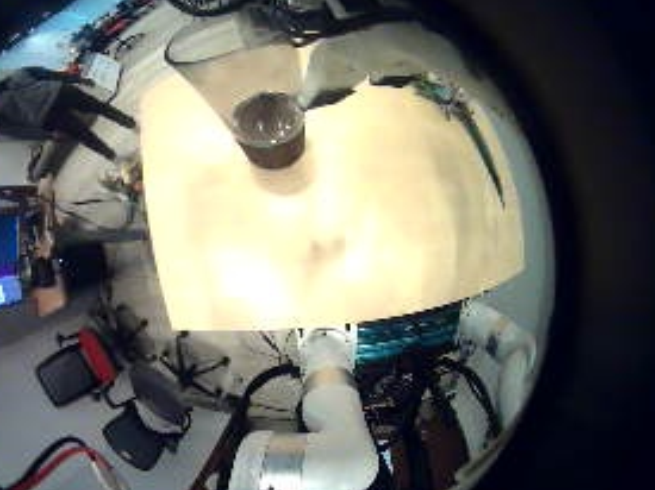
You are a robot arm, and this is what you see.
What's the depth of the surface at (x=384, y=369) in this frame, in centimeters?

~43.7 cm

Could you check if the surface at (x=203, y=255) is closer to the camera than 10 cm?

No

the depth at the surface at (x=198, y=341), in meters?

~0.998 m

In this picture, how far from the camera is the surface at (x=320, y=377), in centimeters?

~25.9 cm

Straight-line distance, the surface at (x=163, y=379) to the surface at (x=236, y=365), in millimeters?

~643 mm

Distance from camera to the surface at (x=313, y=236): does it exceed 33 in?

No

